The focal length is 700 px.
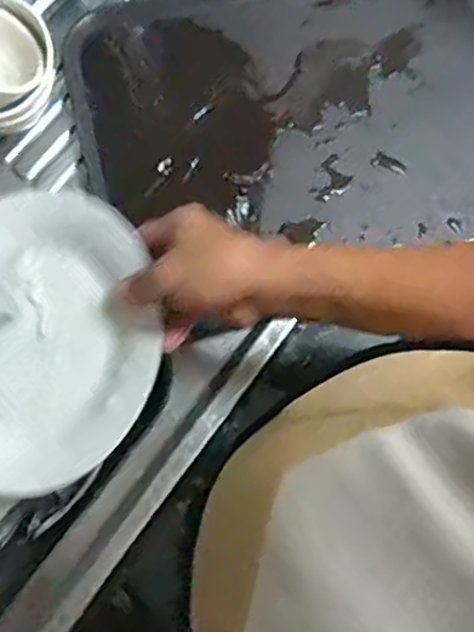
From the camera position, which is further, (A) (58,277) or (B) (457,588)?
(A) (58,277)

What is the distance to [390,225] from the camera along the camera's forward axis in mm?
663

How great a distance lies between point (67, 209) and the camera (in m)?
0.572

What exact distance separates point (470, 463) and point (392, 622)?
6.4cm

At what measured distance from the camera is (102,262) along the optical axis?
56.0cm

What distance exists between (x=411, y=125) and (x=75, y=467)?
0.459m

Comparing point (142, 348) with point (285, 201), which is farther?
point (285, 201)

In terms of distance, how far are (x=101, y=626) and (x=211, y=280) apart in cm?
32.3

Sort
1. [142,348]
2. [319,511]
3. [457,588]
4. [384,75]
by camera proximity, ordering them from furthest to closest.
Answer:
[384,75]
[142,348]
[319,511]
[457,588]

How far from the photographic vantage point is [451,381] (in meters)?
0.334

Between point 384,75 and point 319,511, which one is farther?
point 384,75

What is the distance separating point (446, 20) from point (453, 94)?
3.22 inches

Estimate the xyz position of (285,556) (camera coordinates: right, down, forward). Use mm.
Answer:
(20, 100, 300)

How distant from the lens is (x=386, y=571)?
257 millimetres

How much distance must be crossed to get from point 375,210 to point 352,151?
6.6 centimetres

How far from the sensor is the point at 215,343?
63.1 cm

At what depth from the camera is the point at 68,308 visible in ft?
1.888

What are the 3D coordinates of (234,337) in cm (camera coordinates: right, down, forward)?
(-0.2, 1.9, 62.9)

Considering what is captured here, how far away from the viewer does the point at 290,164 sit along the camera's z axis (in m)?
0.679

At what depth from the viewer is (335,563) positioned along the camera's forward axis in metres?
0.276

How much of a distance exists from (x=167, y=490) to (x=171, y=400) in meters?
0.077

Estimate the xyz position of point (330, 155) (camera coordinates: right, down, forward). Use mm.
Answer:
(91, -156, 676)

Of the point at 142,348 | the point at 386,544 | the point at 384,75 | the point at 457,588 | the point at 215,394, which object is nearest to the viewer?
the point at 457,588
